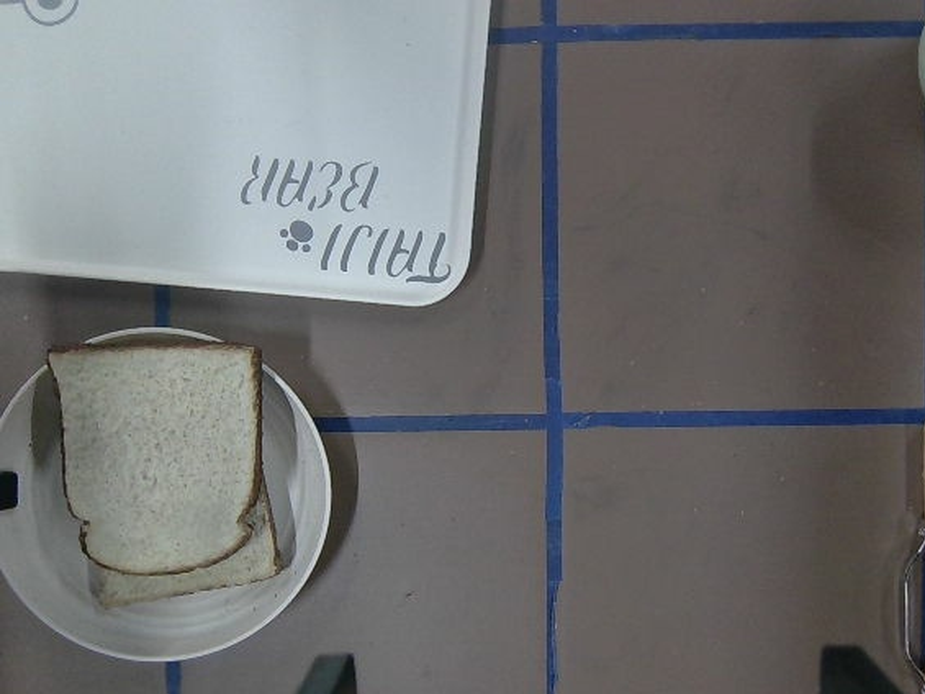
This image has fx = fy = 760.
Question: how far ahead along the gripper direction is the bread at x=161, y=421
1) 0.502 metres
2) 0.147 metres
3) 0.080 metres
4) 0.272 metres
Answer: 4

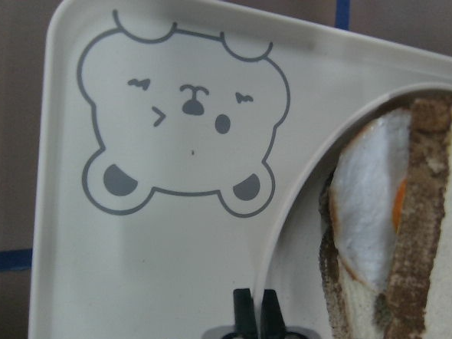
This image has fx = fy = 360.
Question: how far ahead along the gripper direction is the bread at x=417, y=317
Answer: 0.015 metres

